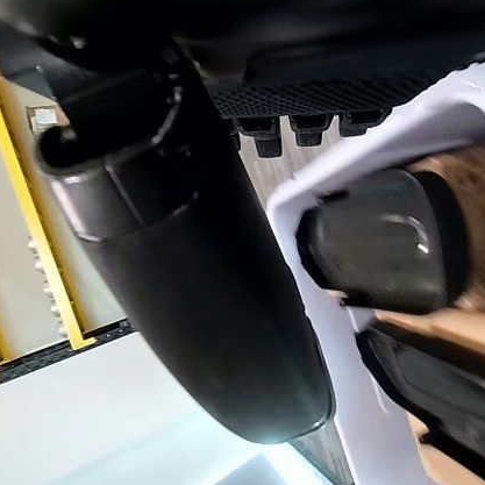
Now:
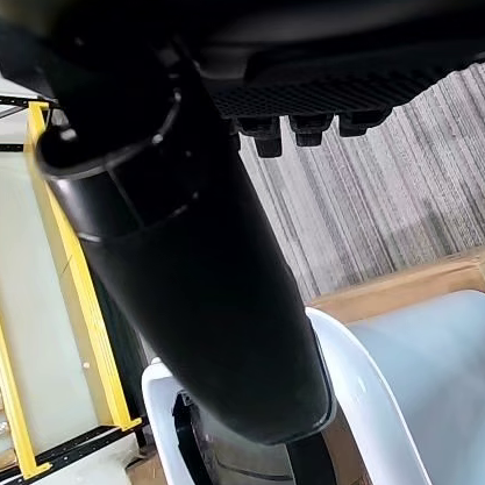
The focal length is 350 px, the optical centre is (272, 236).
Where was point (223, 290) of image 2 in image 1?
on the gripper
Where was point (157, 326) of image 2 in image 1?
on the gripper
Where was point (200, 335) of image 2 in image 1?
on the gripper
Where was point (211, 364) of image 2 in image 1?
on the gripper
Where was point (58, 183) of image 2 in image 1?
on the gripper
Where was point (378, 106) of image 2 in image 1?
on the gripper
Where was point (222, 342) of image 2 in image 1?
on the gripper
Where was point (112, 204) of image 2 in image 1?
on the gripper
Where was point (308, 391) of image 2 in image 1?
on the gripper
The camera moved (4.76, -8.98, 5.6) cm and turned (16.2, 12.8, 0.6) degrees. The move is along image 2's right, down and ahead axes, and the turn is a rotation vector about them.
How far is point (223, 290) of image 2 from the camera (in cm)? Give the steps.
Same point in image 1: it moves with the camera, so can't triangulate
Estimated depth ≈ 7.1 cm
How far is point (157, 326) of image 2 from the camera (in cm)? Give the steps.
Same point in image 1: it moves with the camera, so can't triangulate
Estimated depth ≈ 7.3 cm
